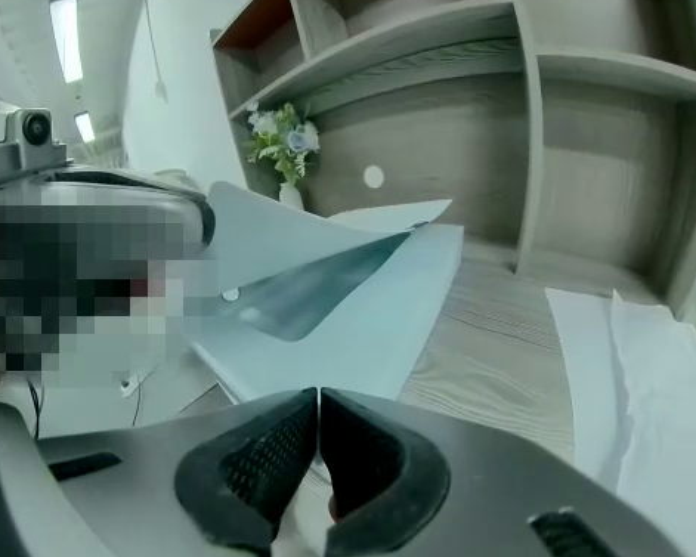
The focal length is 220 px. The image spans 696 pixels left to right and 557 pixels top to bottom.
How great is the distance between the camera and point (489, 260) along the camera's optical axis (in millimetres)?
315

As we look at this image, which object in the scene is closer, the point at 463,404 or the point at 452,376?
the point at 463,404

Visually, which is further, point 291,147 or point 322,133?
point 322,133

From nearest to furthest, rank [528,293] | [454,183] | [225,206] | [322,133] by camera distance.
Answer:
1. [225,206]
2. [528,293]
3. [454,183]
4. [322,133]

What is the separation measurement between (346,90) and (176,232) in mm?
491

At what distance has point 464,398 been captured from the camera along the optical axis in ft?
0.497

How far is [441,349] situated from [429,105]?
0.398m

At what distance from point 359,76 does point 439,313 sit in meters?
0.447

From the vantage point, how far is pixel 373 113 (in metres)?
0.394

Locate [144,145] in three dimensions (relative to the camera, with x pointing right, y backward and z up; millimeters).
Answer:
(-2050, -1540, 1399)

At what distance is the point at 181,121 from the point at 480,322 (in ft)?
5.046

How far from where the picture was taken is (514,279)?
265 mm

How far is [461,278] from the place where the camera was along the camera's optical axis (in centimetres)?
28.8

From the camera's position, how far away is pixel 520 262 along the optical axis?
26.2 cm

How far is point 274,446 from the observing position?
6.9cm

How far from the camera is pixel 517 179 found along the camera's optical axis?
0.310 meters

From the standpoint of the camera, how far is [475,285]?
0.269m

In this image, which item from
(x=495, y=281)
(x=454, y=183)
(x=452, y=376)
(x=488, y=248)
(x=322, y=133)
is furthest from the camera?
(x=322, y=133)

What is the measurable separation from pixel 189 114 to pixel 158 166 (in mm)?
1119

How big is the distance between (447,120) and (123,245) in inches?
17.95

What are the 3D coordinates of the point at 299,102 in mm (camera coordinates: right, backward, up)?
(-107, -443, 420)

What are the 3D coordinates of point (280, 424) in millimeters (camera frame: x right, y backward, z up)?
(-25, -74, -57)
